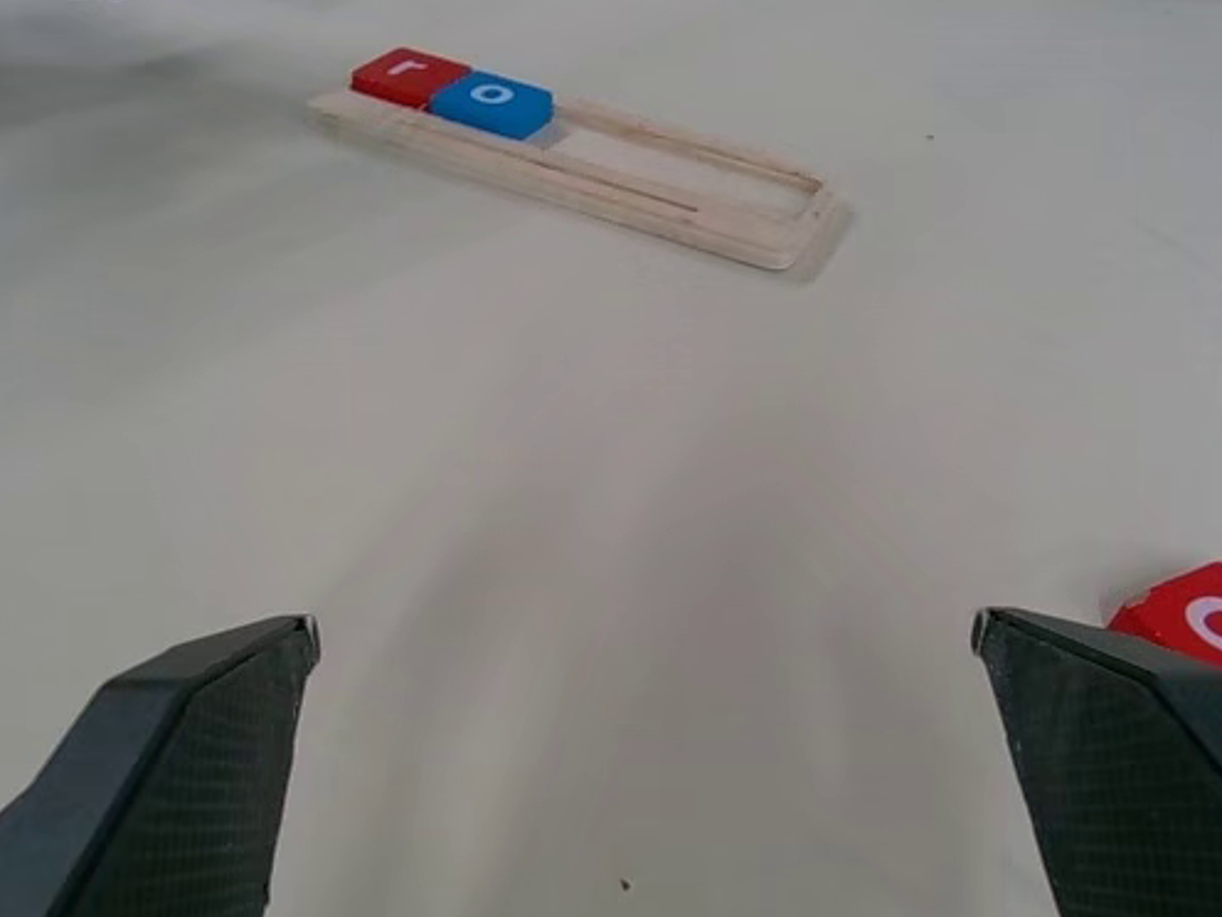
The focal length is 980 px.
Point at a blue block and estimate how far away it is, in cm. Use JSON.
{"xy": [511, 109], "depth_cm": 31.0}
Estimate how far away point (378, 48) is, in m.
0.367
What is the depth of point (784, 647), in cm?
18.8
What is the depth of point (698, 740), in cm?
17.3
